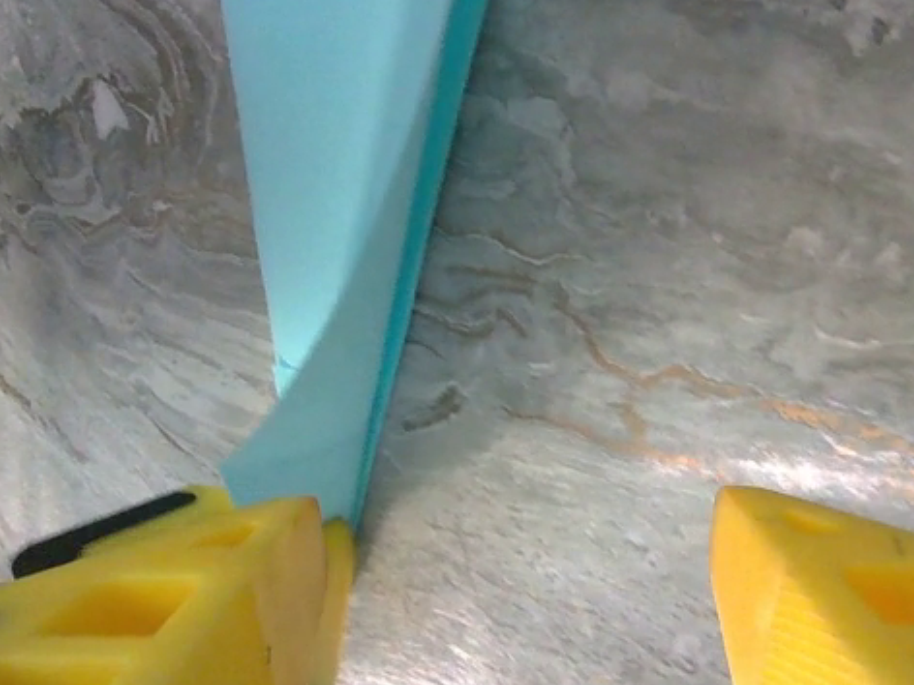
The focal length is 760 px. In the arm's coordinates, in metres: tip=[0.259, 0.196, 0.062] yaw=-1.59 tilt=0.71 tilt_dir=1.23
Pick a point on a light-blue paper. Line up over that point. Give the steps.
Light-blue paper: pixel (349, 39)
Where the gripper would land: (695, 396)
Error right in the picture ≈ -0.080 m
Error up in the picture ≈ 0.061 m
Picture right, in the arm's axes = (cos(yaw), sin(yaw)) = (cos(-1.59), sin(-1.59)) = (-0.019, -1.000)
Picture up, in the arm's axes = (-sin(yaw), cos(yaw)) = (1.000, -0.019)
Move = error right · picture right + error up · picture up = -0.080 · (-0.019, -1.000) + 0.061 · (1.000, -0.019) = (0.063, 0.079) m
Goal = tip + move = (0.259, 0.196) + (0.063, 0.079) = (0.322, 0.275) m
Distance to move = √(0.063² + 0.079²) = 0.101 m
Lined up before moving (within 0.02 m)? 0.101 ≥ 0.02, so no
